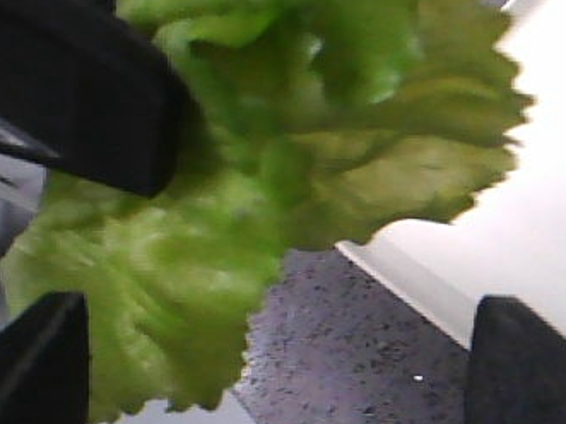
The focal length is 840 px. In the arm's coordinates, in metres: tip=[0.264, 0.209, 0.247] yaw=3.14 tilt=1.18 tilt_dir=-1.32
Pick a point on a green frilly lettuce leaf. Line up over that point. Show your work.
Green frilly lettuce leaf: at (330, 35)
Going straight down, the gripper lands at: (282, 356)
Gap right in the image ≈ 0.026 m
Gap up in the image ≈ 0.020 m
Image right, in the arm's axes = (cos(yaw), sin(yaw)) = (cos(3.14), sin(3.14)) = (-1.000, 0.002)
Image up, in the arm's axes = (-sin(yaw), cos(yaw)) = (-0.002, -1.000)
Move = gap right × image right + gap up × image up = 0.026 × (-1.000, 0.002) + 0.020 × (-0.002, -1.000) = (-0.026, -0.020) m
Goal = tip + move = (0.264, 0.209) + (-0.026, -0.020) = (0.238, 0.189) m
Distance to move = √((-0.026)² + (-0.020)²) = 0.033 m
Lined up before moving (within 0.02 m)? 0.033 ≥ 0.02, so no
